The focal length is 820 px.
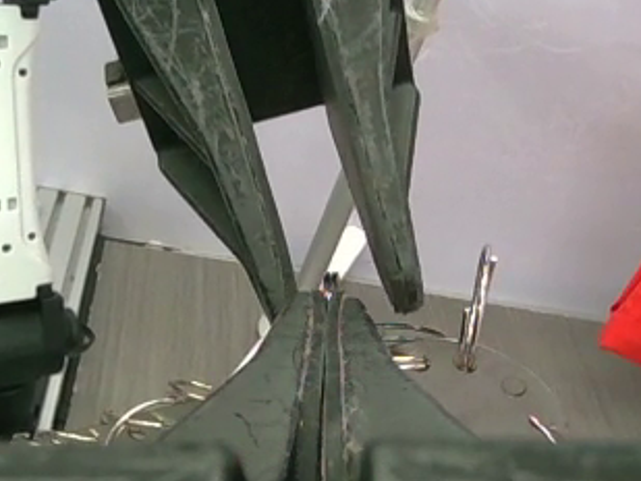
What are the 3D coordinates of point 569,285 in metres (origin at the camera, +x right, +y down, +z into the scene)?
(0.311, 0.055, 1.012)

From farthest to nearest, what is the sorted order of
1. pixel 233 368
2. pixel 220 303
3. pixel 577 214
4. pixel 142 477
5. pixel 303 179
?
pixel 577 214 → pixel 303 179 → pixel 220 303 → pixel 233 368 → pixel 142 477

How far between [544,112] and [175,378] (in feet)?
1.542

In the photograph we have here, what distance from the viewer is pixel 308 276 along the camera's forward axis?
761mm

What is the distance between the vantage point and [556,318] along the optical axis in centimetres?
97.2

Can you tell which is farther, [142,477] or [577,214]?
[577,214]

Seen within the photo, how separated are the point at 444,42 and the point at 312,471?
0.780m

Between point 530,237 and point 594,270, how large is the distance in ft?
0.344

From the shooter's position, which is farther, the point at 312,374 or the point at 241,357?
the point at 241,357

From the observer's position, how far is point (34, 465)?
0.035m

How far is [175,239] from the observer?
0.921m

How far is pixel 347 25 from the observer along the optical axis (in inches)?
6.27

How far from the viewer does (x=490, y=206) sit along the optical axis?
932 millimetres

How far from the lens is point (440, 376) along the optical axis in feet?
2.750

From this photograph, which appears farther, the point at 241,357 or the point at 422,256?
the point at 422,256

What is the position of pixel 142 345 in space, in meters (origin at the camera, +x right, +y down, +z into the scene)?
(-0.164, 0.096, 0.758)

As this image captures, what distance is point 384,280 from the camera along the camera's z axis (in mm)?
165

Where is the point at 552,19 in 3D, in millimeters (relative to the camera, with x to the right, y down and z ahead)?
(232, -221, 801)

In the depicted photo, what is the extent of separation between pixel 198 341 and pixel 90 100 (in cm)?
27.1

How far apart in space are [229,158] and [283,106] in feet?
0.190

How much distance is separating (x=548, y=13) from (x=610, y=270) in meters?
0.358

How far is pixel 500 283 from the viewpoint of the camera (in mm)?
1002

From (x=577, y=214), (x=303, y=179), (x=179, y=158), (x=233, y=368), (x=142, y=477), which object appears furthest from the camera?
(x=577, y=214)
